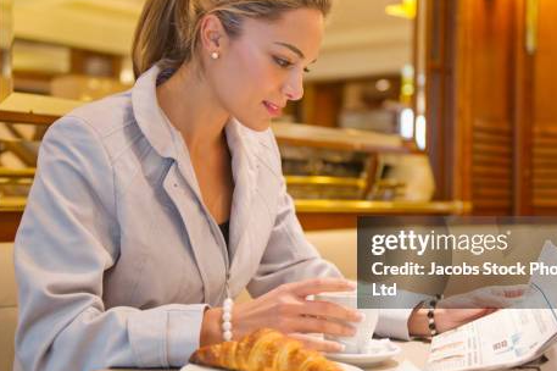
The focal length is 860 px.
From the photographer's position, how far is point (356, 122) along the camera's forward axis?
8752 mm

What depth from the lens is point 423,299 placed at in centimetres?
130

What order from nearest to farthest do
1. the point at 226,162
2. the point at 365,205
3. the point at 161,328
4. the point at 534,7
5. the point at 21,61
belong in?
1. the point at 161,328
2. the point at 226,162
3. the point at 365,205
4. the point at 534,7
5. the point at 21,61

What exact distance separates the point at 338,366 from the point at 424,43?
299 cm

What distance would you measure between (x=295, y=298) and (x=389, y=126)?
3.58m

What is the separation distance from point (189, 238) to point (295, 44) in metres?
0.37

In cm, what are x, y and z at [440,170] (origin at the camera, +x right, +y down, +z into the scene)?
(73, -7, 386)

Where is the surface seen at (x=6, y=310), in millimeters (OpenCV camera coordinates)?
(-484, 223, 1542)

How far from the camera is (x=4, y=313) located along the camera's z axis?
1.54 m

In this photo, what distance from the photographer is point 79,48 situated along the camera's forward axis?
8.63m

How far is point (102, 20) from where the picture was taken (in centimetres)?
851

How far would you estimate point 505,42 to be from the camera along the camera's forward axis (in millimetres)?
4262

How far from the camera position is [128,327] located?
3.63 ft

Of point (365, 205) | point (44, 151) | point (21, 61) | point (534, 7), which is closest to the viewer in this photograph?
point (44, 151)

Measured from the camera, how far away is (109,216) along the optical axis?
1324 mm

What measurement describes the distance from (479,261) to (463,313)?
0.29m

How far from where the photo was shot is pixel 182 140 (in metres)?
1.41

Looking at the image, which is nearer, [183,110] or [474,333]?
[474,333]

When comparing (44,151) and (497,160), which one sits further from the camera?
(497,160)

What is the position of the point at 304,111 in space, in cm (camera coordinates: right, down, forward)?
(33, -94, 1096)

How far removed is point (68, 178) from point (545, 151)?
352cm

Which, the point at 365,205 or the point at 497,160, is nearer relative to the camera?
the point at 365,205

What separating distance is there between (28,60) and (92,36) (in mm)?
844
